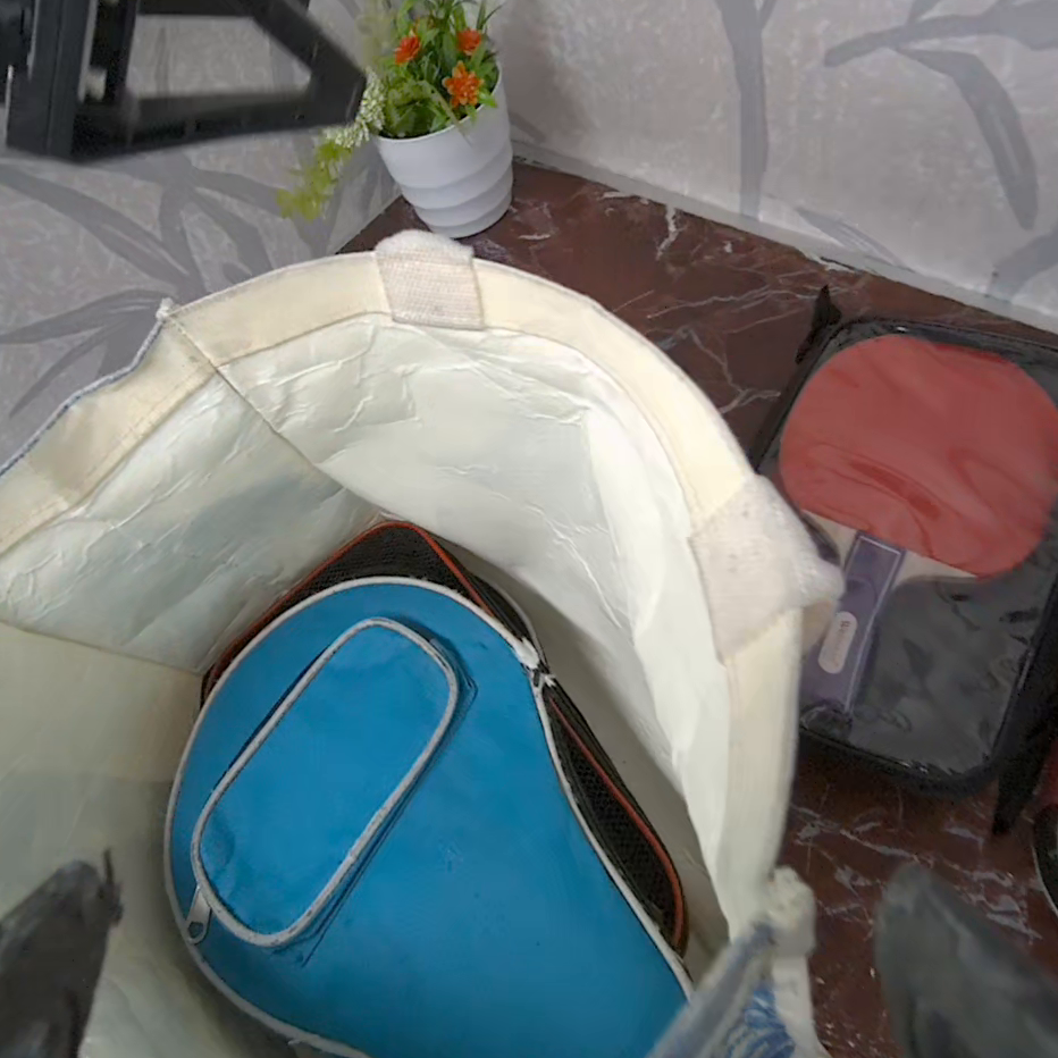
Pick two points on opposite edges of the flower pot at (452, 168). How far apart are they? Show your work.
Real span ≈ 10.4 cm
Opposite edges: (404, 196), (510, 147)
Apparent span = sqrt((510 - 404)^2 + (196 - 147)^2) = 117 px
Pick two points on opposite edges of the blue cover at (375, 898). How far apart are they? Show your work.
Real span ≈ 17.7 cm
Opposite edges: (212, 977), (572, 803)
Apparent span = sqrt((572 - 212)^2 + (977 - 803)^2) = 400 px
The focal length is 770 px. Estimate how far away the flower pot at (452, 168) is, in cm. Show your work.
Distance from the camera = focal length * real span / apparent span = 770 * 10.4 / 117 = 68.4 cm
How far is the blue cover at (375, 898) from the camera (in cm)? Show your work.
Distance from the camera = focal length * real span / apparent span = 770 * 17.7 / 400 = 34.1 cm
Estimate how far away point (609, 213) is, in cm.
70.3
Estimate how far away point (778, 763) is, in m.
0.172
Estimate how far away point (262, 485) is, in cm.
36.0
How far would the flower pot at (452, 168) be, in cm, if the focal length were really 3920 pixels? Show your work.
Distance from the camera = focal length * real span / apparent span = 3920 * 10.4 / 117 = 348.4 cm
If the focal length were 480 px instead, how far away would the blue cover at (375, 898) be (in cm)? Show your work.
Distance from the camera = focal length * real span / apparent span = 480 * 17.7 / 400 = 21.2 cm
